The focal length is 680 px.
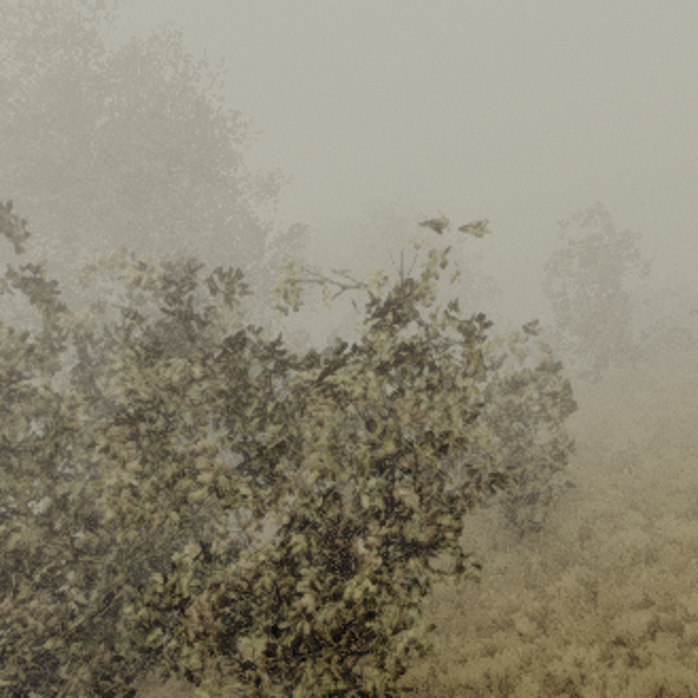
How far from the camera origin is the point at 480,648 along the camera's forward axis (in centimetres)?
902

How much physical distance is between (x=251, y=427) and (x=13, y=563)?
358 centimetres

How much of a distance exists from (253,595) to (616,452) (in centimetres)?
1171

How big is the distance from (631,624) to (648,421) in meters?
11.2

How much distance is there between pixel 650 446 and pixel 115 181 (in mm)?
16733

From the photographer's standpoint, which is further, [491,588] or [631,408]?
[631,408]

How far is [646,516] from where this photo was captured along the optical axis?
1219 centimetres

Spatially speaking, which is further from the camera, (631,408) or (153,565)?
(631,408)

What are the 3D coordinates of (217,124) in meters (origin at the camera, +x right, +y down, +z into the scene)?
(-4.15, -7.07, 22.38)

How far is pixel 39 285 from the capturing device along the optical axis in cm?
885

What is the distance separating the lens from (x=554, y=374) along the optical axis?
12741mm

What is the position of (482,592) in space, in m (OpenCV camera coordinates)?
(2.22, 4.08, 10.91)

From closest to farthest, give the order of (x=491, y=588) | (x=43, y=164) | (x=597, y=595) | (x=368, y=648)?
1. (x=368, y=648)
2. (x=597, y=595)
3. (x=491, y=588)
4. (x=43, y=164)

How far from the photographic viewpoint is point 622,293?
27311mm

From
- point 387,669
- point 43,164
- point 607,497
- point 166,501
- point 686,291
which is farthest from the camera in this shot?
point 686,291

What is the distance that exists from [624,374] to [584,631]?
22692 millimetres

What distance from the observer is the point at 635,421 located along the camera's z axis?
1836cm

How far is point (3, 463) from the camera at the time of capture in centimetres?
835

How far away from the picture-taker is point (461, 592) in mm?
11288

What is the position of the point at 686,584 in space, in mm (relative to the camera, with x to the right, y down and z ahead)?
(4353, 3059, 8408)

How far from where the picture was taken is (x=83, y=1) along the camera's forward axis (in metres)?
18.8

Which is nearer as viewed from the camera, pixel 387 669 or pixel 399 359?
pixel 387 669
